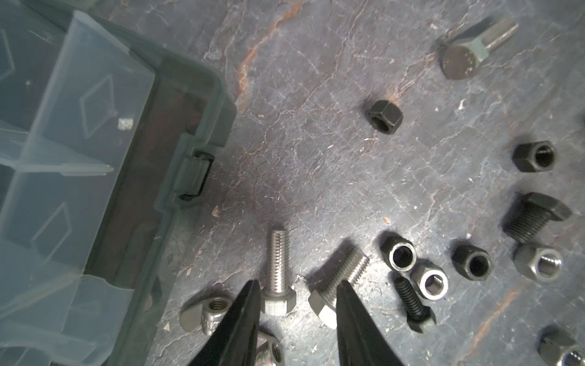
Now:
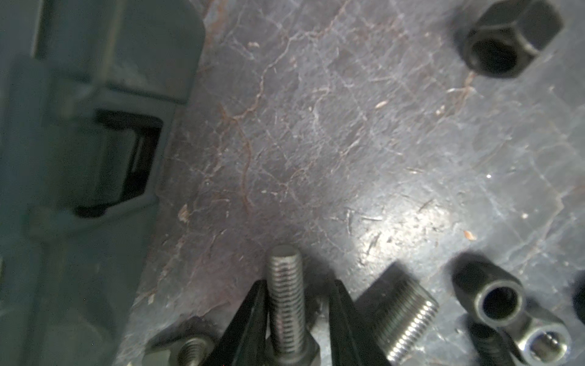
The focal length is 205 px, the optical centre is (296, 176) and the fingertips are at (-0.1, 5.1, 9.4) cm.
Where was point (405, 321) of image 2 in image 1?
[350, 269]
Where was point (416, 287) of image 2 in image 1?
[356, 250]
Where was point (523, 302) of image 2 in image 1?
[414, 255]
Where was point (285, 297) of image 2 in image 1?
[278, 256]
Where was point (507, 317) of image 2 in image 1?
[408, 266]
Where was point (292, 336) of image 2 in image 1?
[279, 278]
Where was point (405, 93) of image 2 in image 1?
[343, 141]
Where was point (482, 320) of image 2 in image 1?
[396, 270]
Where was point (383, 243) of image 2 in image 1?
[337, 226]
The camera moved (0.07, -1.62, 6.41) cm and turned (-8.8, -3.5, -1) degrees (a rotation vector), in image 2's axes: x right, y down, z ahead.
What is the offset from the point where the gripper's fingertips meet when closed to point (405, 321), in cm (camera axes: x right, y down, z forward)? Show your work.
Match in image 1: (350, 269)
Lens distortion: small
With the camera's turn undone = (350, 269) rotated by (8.8, 3.5, 1) degrees = (359, 235)
Disparity in y = 235 − 321 = -86 px
Pixels from centre = 235 − 176 = 59 px
Depth = (focal length × move down − pixels from centre × move ahead) ÷ disparity = (205 × (-1.62) − 59 × 6.41) ÷ (-86) = (-332.1 − 378.19) ÷ (-86) = -710.29 ÷ (-86) = 8.3 cm
Right of the camera ≈ 4.4 cm
Down from the camera ≈ 5.5 cm
Offset = (right, down, depth) − fingertips = (4.4, 5.5, 8.3) − (-0.1, 5.1, 9.4) = (4.5, 0.4, -1.1) cm
Between the fingers? maybe
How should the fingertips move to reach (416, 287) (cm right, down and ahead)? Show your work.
Match in image 1: (356, 250)
Lens distortion: small
With the camera's turn undone = (356, 250) rotated by (8.8, 3.5, 1) degrees = (366, 218)
Disparity in y = 218 − 287 = -69 px
Pixels from centre = 218 − 176 = 42 px
Depth = (focal length × move down − pixels from centre × move ahead) ÷ disparity = (205 × (-1.62) − 42 × 6.41) ÷ (-69) = (-332.1 − 269.22) ÷ (-69) = -601.32 ÷ (-69) = 8.7 cm
Right of the camera ≈ 5.1 cm
Down from the camera ≈ 4.4 cm
Offset = (right, down, depth) − fingertips = (5.1, 4.4, 8.7) − (-0.1, 5.1, 9.4) = (5.2, -0.7, -0.7) cm
Between the fingers? no
